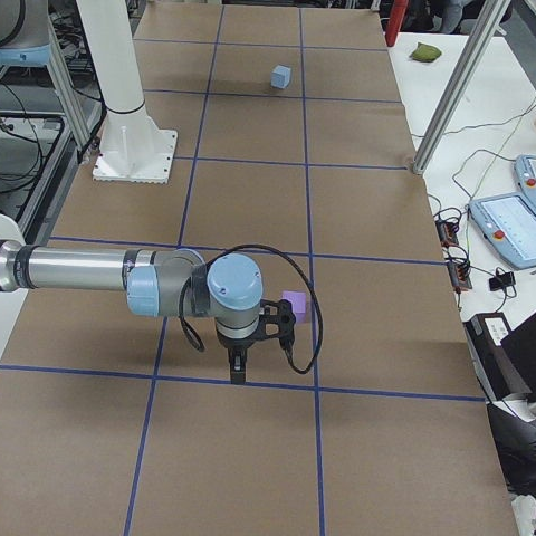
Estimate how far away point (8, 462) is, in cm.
91.0
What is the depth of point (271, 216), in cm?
132.1
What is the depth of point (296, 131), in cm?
156.5
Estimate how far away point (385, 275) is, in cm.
119.2
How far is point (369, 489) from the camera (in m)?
0.880
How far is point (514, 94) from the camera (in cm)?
188.9
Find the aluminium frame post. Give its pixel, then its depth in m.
(489, 19), 1.017 m
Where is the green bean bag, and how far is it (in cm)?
(426, 53), 203.6 cm
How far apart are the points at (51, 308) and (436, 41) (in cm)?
224.8
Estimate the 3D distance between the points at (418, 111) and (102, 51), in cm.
136.0
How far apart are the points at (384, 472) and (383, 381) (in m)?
0.206
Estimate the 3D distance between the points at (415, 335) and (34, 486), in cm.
97.2
